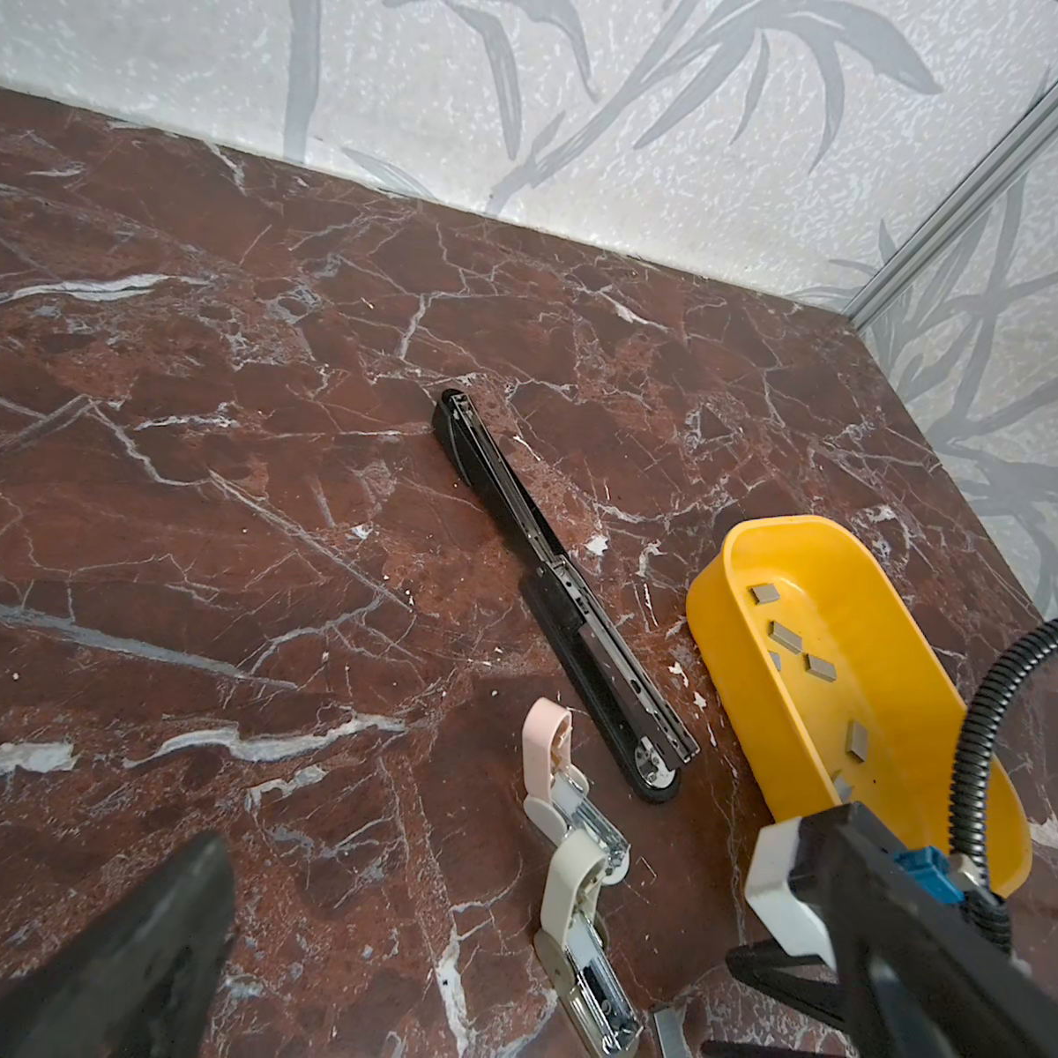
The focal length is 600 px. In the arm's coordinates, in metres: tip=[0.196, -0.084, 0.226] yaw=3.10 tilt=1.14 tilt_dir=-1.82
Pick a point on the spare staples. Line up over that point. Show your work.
Spare staples: at (820, 667)
Spot straight below the gripper: (314, 949)
Gap right in the picture ≈ 0.345 m
Gap up in the picture ≈ 0.172 m
Picture right, in the arm's axes = (cos(yaw), sin(yaw)) = (cos(3.10), sin(3.10)) = (-0.999, 0.042)
Picture up, in the arm's axes = (-sin(yaw), cos(yaw)) = (-0.042, -0.999)
Move = gap right * picture right + gap up * picture up = 0.345 * (-0.999, 0.042) + 0.172 * (-0.042, -0.999) = (-0.352, -0.157) m
Goal = tip + move = (0.196, -0.084) + (-0.352, -0.157) = (-0.156, -0.241) m
Distance to move = sqrt((-0.352)^2 + (-0.157)^2) = 0.385 m
Lined up before moving (within 0.02 m)? 0.385 >= 0.02, so no
